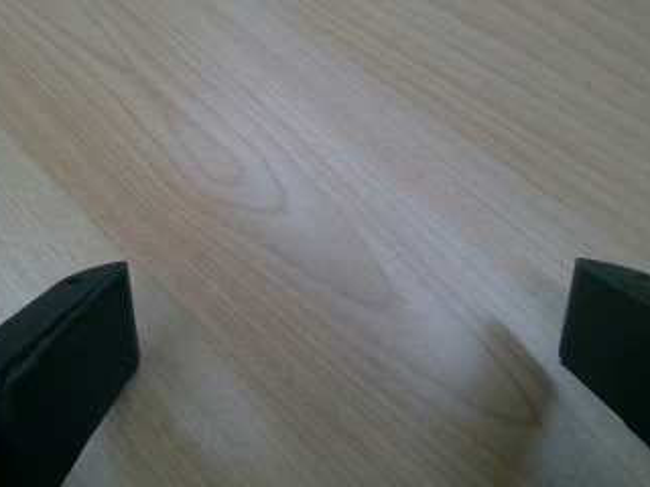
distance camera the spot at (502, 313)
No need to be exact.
11cm
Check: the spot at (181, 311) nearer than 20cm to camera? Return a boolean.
true
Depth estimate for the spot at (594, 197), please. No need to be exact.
13cm
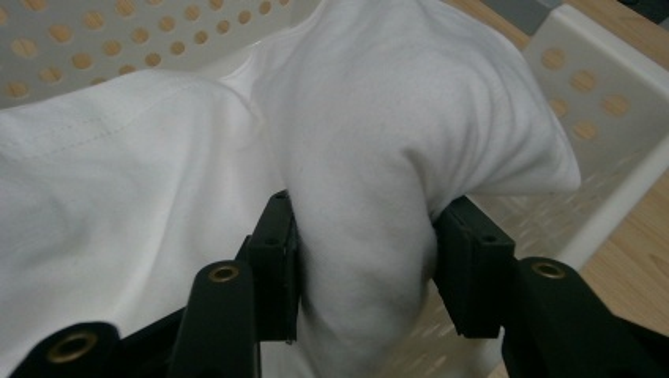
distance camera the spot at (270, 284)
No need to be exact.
7cm
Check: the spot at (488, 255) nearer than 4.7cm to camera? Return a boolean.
false
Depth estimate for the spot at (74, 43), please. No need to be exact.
16cm
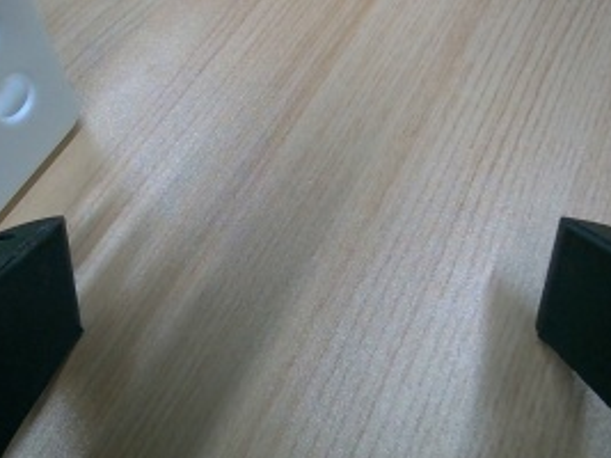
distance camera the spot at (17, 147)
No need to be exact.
9cm
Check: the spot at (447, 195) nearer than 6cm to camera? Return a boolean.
false
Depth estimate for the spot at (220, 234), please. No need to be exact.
10cm
